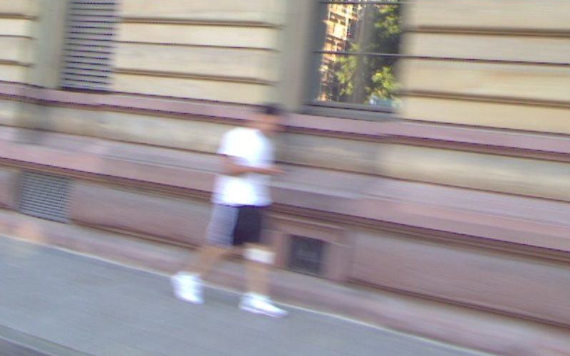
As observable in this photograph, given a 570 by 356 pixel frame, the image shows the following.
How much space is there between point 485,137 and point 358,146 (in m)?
1.39

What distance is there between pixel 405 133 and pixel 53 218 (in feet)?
14.3

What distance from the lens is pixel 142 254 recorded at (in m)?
7.31

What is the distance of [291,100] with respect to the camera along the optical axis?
7.14 meters

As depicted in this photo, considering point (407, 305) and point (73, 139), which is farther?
point (73, 139)

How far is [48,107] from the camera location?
29.0ft

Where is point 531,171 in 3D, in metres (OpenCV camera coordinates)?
(1.98, -0.05, 5.49)

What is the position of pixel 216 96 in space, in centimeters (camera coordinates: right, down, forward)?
(-68, -80, 719)

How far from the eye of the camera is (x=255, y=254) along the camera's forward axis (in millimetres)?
5994

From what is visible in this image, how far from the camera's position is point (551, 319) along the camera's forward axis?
5.23m

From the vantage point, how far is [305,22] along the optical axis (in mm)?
7104

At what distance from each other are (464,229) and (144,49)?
13.0 ft

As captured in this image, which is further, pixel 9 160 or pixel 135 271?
pixel 9 160

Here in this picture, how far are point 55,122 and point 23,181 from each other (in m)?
0.79

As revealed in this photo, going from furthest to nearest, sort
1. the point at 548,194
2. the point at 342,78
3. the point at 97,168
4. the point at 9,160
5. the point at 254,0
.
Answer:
1. the point at 342,78
2. the point at 9,160
3. the point at 97,168
4. the point at 254,0
5. the point at 548,194

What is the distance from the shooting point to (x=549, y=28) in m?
5.49

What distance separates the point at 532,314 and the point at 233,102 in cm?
345

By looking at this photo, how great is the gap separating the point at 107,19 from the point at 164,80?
5.28ft

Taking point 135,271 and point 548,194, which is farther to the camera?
point 135,271

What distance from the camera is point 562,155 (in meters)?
5.34

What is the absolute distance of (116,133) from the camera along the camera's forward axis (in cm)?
774

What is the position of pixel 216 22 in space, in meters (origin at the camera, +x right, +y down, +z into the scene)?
(-0.68, -1.51, 7.16)

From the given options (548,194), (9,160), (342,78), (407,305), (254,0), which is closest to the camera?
(548,194)
